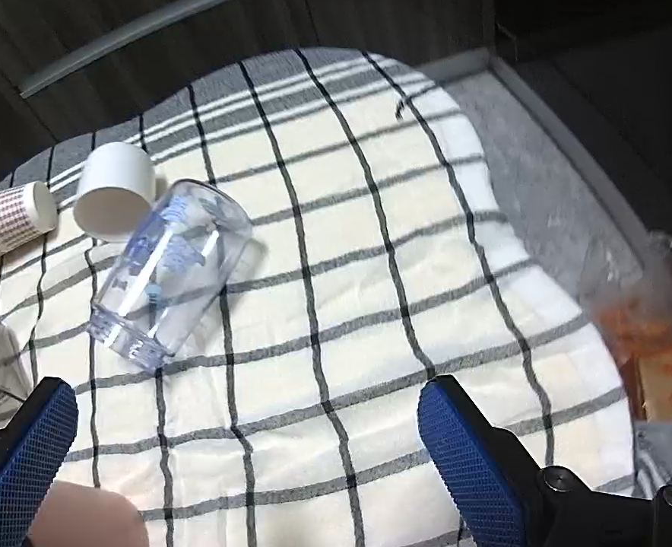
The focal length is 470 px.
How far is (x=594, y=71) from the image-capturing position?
26.08 inches

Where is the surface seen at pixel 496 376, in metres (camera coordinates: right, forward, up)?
(0.096, 0.261, -0.060)

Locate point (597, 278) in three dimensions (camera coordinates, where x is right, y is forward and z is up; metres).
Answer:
(0.401, 0.633, -0.011)

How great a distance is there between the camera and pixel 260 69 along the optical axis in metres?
0.454

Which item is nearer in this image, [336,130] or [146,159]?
[146,159]

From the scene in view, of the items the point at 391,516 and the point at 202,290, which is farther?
the point at 202,290

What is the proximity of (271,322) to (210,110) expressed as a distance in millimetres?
244

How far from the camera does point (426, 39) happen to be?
3.071 feet

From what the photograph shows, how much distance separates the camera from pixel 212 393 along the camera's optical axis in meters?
0.289

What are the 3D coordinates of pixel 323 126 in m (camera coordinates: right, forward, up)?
(-0.008, 0.391, 0.126)

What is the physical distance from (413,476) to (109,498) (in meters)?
0.178

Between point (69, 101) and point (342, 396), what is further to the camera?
point (69, 101)

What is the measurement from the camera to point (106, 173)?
0.322 m

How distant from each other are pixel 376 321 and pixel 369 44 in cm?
80.0

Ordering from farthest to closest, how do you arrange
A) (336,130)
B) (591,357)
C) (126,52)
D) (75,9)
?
(126,52), (75,9), (336,130), (591,357)

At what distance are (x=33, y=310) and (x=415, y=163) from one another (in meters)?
0.346

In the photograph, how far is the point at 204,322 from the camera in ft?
1.037

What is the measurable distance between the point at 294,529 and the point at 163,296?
159 millimetres

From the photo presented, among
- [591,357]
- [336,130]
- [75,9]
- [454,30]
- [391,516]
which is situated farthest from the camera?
[454,30]

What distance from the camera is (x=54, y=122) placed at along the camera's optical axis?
800mm

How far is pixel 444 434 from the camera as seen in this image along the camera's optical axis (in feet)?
0.343

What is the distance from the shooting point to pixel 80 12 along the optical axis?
2.117ft

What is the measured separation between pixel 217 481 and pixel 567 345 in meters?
0.227
